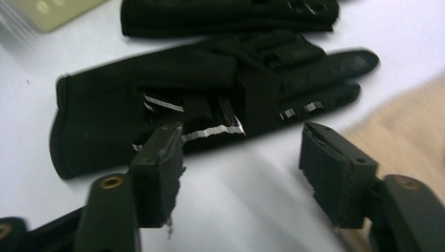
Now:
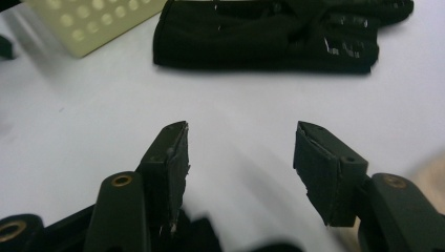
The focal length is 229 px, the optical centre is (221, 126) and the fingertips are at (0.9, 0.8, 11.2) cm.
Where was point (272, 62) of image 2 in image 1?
[239, 24]
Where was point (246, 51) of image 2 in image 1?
[213, 15]
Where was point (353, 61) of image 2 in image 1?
[315, 19]
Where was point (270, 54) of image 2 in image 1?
[236, 15]
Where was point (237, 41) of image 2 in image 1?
[204, 5]
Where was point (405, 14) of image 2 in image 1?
out of view
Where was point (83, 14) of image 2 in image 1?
out of view
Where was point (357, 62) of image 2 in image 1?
[320, 21]
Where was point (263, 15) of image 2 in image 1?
out of view
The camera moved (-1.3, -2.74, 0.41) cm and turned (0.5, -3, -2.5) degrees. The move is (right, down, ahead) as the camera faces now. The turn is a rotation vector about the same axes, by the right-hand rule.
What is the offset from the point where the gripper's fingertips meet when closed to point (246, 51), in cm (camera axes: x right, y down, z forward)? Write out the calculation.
In image 1: (213, 15)
Lens distortion: small
Without the rotation = (213, 15) rotated by (-0.5, 3, 2.5) degrees = (230, 17)
Parallax in y = 17 - 51 = -34 px
Pixels from centre = 17 - 126 = -109 px
Depth = (focal length * move down - pixels from centre * move ahead) / parallax = (229 * (-2.74) - (-109) * 0.41) / (-34) = (-627.46 - (-44.69)) / (-34) = -582.77 / (-34) = 17.1 cm
Right of the camera = (x - centre x) * depth / focal length = (246 - 221) * 17.1 / 229 = 1.9 cm
Down from the camera = (y - centre y) * depth / focal length = (51 - 126) * 17.1 / 229 = -5.6 cm
From the fingertips = (right, down, depth) - fingertips = (1.9, -5.6, 17.1) - (0.9, 0.8, 11.2) = (1.0, -6.4, 5.9) cm
Between the fingers? no
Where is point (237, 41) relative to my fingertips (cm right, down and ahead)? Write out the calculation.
In image 1: (204, 5)
Lens distortion: small
Without the rotation = (204, 5) rotated by (-0.5, 3, 2.5) degrees = (221, 7)
Parallax in y = 7 - 41 = -34 px
Pixels from centre = 7 - 126 = -119 px
Depth = (focal length * move down - pixels from centre * move ahead) / parallax = (229 * (-2.74) - (-119) * 0.41) / (-34) = (-627.46 - (-48.79)) / (-34) = -578.67 / (-34) = 17.0 cm
Right of the camera = (x - centre x) * depth / focal length = (237 - 221) * 17.0 / 229 = 1.2 cm
Down from the camera = (y - centre y) * depth / focal length = (41 - 126) * 17.0 / 229 = -6.3 cm
From the fingertips = (right, down, depth) - fingertips = (1.2, -6.3, 17.0) - (0.9, 0.8, 11.2) = (0.3, -7.1, 5.8) cm
Between the fingers? no
